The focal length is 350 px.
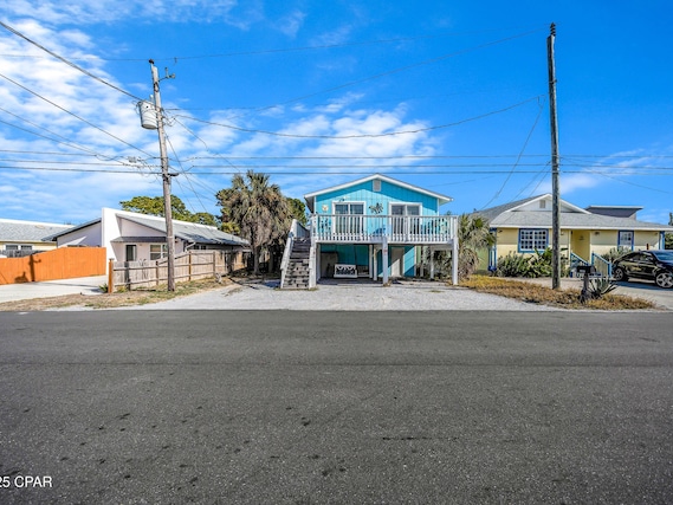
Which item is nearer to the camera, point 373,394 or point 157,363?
point 373,394

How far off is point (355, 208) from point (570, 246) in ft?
46.4

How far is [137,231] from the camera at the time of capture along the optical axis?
973 inches

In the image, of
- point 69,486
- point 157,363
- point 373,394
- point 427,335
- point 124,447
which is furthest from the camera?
point 427,335

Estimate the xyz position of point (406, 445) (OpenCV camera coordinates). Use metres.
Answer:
(0.55, 1.51, 2.73)

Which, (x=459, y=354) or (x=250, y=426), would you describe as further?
(x=459, y=354)

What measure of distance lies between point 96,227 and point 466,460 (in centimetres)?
2864

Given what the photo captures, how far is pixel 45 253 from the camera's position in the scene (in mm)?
20706

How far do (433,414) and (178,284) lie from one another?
53.0ft

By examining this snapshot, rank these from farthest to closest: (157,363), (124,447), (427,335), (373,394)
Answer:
(427,335) > (157,363) > (373,394) > (124,447)

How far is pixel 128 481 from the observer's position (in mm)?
2330

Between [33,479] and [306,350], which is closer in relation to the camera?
[33,479]

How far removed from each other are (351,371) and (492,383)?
1.67 m

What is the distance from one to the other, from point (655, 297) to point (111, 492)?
51.4 feet

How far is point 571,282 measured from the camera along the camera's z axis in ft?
55.4

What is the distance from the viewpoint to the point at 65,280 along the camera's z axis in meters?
20.1

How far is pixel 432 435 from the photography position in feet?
9.39

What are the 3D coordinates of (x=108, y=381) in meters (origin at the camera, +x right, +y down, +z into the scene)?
(-2.67, 1.51, 4.18)

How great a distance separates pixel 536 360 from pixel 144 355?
5.66 meters

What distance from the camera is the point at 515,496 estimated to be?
212 cm

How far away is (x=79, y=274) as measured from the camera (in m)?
22.7

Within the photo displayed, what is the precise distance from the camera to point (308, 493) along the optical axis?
218 centimetres

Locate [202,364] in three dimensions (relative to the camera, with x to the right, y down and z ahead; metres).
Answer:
(-1.80, 1.52, 4.77)
